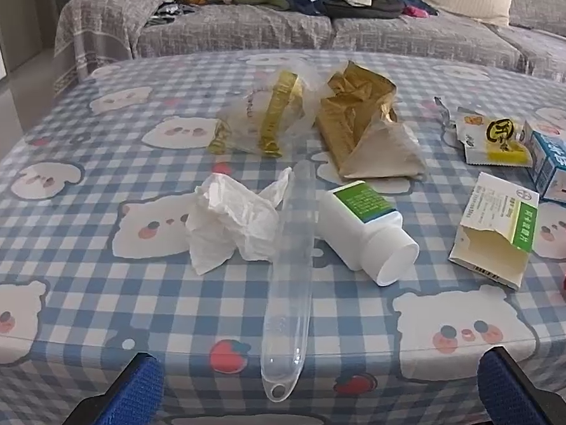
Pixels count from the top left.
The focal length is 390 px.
How much length does the white pill bottle near (359, 224) have in centimeters? Roughly is fine. Reply in plain English. Around 7 centimetres, longest side.
10 centimetres: is the white pill bottle near (359, 224) wider than that? Yes or no? No.
What distance separates the white pill bottle near (359, 224) from the camera in centimeters? Roughly is fine. Reply in plain English. That's 24 centimetres.
From the camera, how far is the green-and-white carton near (493, 243) in centimeters? Roughly is fine. Reply in plain English. Depth: 27 centimetres.
